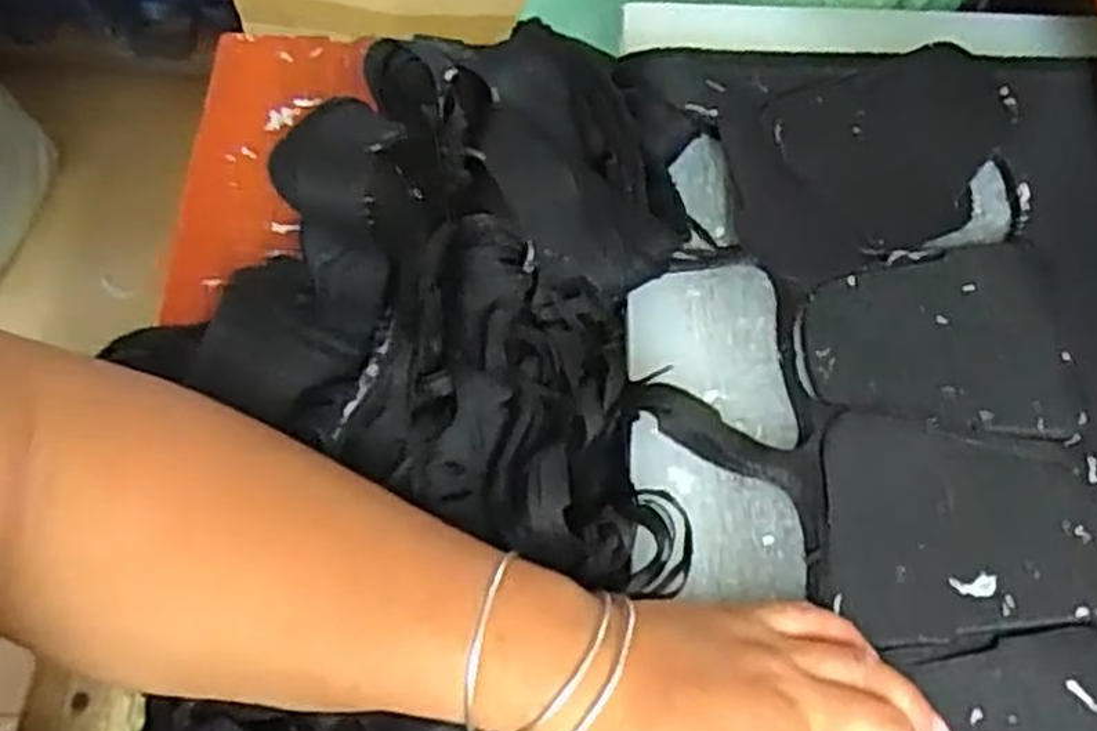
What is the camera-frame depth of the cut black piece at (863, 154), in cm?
50.3
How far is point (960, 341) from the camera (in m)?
0.455
